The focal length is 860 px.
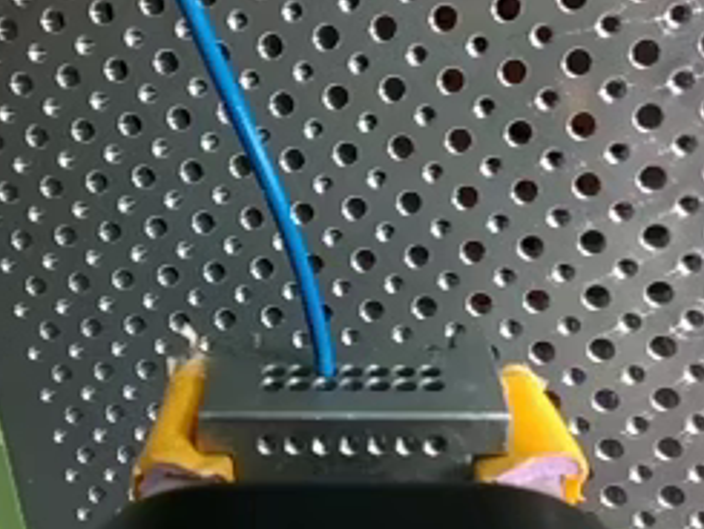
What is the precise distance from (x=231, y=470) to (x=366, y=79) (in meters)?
0.206

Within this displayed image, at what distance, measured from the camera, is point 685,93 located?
27.4cm

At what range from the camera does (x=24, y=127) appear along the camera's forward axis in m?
0.332

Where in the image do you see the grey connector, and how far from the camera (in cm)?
(352,398), 11.2 cm

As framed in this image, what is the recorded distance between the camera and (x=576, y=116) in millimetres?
286

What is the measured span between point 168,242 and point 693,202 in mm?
190

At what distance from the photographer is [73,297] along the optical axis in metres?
0.354

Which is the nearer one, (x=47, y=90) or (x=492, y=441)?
(x=492, y=441)

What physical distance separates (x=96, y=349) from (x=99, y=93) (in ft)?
0.353

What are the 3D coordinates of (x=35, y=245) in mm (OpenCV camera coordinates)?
(-128, -8, 349)

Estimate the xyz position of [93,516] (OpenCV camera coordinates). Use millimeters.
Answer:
(-118, 115, 394)

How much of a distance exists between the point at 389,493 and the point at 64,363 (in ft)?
0.999

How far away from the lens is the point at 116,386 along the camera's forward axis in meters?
0.365

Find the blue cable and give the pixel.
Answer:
(248,145)

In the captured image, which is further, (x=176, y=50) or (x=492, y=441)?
(x=176, y=50)

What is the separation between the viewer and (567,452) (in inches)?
4.39

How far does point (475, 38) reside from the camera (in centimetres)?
28.4

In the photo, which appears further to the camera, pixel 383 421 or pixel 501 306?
pixel 501 306

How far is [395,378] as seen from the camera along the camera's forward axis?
116 millimetres
